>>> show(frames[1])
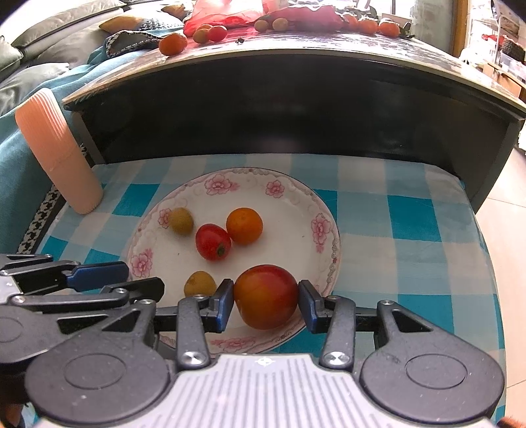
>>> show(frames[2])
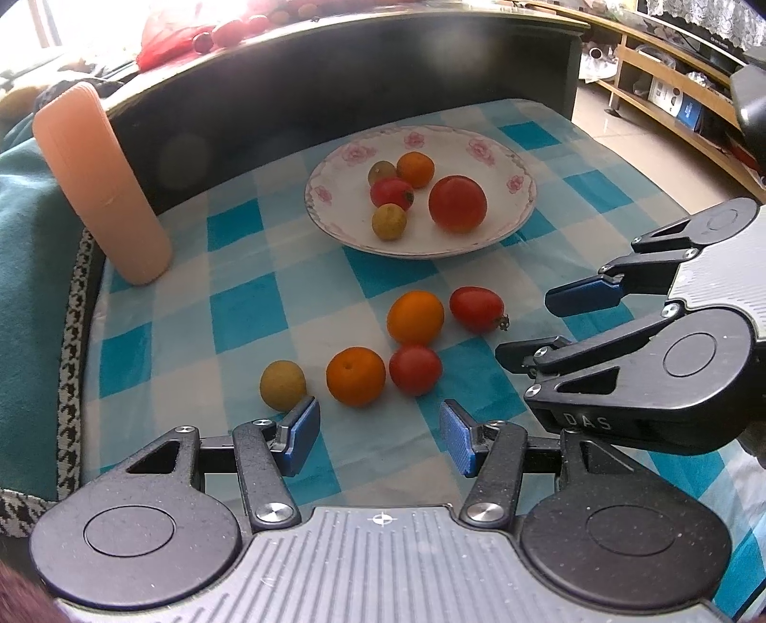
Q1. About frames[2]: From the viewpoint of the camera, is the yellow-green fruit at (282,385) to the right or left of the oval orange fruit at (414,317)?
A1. left

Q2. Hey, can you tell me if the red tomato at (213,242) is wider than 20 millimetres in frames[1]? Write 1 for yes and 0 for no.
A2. 1

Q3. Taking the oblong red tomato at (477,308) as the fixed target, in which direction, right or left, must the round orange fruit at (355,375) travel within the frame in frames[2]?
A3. right

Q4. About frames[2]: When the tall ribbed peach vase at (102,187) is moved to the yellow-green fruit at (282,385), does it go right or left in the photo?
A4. right

